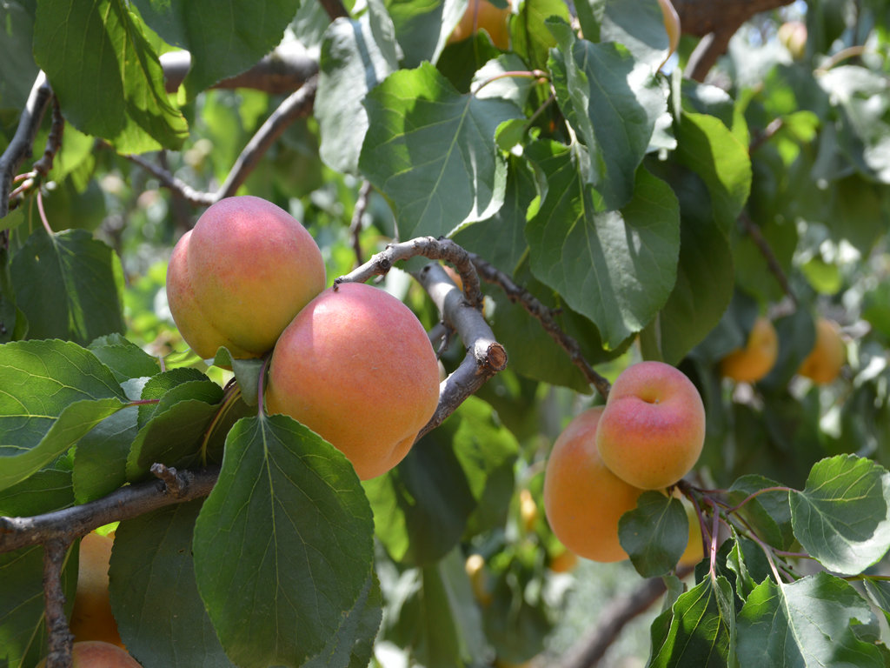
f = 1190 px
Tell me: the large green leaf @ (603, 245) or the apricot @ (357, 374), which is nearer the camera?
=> It looks like the apricot is nearer.
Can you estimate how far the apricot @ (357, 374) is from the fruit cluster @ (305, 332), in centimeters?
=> Around 1.8 cm, point to point.
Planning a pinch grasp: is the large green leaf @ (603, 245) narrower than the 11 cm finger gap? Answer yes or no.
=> Yes.
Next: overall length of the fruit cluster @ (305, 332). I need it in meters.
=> That's around 0.078 m.
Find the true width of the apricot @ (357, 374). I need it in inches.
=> 1.8 in
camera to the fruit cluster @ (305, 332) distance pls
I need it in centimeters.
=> 29.9 cm.
